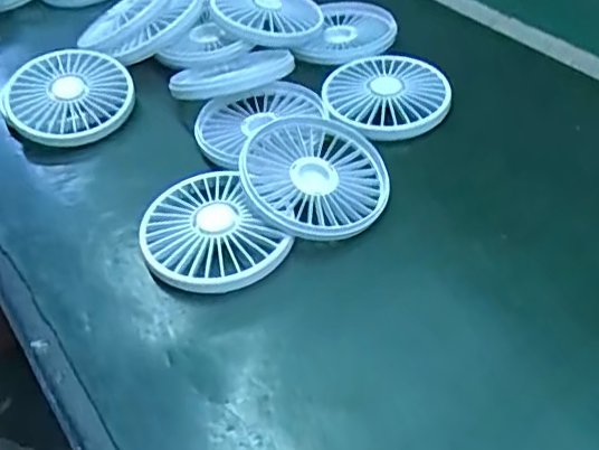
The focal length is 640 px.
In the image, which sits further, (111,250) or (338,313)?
(111,250)

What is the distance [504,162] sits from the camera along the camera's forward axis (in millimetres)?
415

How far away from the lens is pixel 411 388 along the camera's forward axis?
305 millimetres

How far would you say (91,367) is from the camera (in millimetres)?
319

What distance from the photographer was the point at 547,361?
0.304 metres

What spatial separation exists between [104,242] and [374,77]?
224 millimetres

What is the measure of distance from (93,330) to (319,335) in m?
0.118

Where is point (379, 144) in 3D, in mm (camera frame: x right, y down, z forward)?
(54, -54, 432)

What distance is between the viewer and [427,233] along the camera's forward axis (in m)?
0.362

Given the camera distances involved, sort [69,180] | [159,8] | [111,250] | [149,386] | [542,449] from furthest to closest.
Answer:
[159,8] > [69,180] > [111,250] > [149,386] > [542,449]

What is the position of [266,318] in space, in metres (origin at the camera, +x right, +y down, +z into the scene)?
(-0.017, 0.049, 0.333)

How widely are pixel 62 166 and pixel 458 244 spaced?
0.264 meters

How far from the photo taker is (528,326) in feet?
1.042

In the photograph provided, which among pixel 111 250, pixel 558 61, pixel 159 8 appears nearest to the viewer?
pixel 111 250

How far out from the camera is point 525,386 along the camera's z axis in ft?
0.974

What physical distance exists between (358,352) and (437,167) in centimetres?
15.0

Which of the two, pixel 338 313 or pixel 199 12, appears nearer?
pixel 338 313

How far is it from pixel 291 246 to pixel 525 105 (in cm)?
21.4

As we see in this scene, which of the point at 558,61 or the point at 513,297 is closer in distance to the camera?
the point at 513,297

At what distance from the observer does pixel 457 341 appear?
12.43 inches

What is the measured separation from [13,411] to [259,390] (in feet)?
3.104

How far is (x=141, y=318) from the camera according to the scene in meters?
0.341

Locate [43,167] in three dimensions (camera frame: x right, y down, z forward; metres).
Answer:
(-0.172, -0.039, 0.428)
